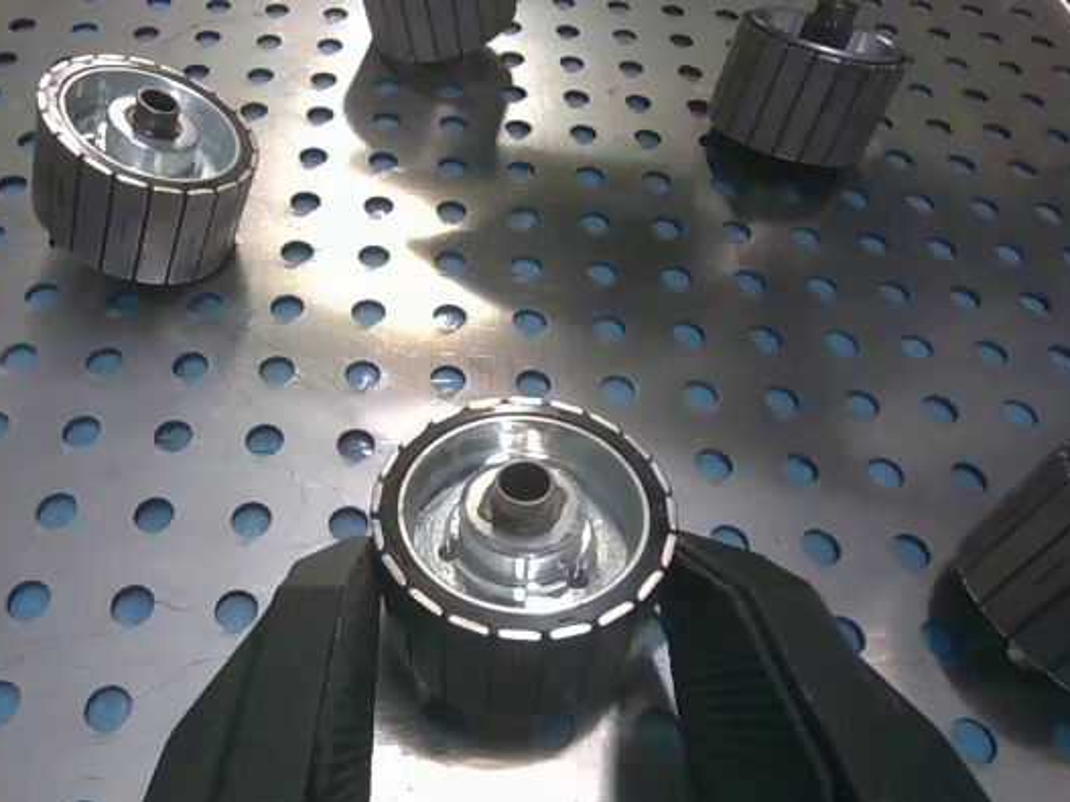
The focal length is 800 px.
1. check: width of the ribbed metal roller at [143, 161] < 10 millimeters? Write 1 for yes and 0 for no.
0
